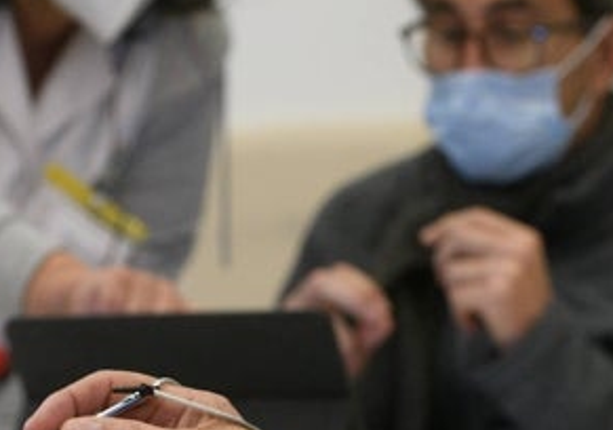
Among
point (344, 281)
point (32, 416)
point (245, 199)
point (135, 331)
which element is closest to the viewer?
point (32, 416)

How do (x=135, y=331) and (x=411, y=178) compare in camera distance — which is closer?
(x=135, y=331)

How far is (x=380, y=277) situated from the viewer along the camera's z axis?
2217 millimetres

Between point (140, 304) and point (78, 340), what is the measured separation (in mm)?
405

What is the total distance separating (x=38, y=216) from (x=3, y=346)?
6.7 inches

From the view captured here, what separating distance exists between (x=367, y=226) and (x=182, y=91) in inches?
11.3

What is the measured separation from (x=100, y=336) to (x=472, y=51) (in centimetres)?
98

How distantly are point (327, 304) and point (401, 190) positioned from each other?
271 millimetres

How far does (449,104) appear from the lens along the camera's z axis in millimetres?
2300

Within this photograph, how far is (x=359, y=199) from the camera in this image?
2.40 metres

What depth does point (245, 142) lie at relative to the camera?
3.16 m

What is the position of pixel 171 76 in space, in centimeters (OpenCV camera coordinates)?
(-17, -17, 242)

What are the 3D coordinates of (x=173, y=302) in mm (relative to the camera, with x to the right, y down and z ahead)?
(-129, 85, 1895)

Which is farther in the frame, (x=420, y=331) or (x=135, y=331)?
(x=420, y=331)

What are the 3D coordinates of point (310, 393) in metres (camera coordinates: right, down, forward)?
(0.00, 0.14, 1.50)

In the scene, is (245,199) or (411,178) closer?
(411,178)

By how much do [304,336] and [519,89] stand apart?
85 cm

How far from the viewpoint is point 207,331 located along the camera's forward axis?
4.68ft

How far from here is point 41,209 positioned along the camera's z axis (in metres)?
2.28

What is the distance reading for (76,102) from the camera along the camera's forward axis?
2.33 metres

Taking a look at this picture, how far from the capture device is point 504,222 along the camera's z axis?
2.16 meters

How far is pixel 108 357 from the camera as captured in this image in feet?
4.61

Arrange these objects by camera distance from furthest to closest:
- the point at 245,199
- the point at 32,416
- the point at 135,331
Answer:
the point at 245,199, the point at 135,331, the point at 32,416
